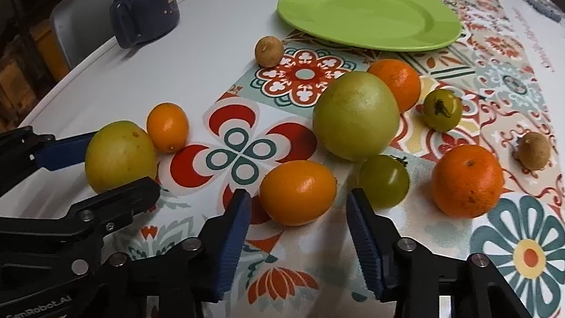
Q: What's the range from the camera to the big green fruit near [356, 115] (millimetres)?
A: 125 millimetres
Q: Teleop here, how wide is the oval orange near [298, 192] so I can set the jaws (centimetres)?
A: 3.6 centimetres
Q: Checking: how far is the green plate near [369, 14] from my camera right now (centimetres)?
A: 28.7 centimetres
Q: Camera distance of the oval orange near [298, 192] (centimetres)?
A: 11.2 centimetres
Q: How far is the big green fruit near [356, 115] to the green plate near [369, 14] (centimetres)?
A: 21.4 centimetres
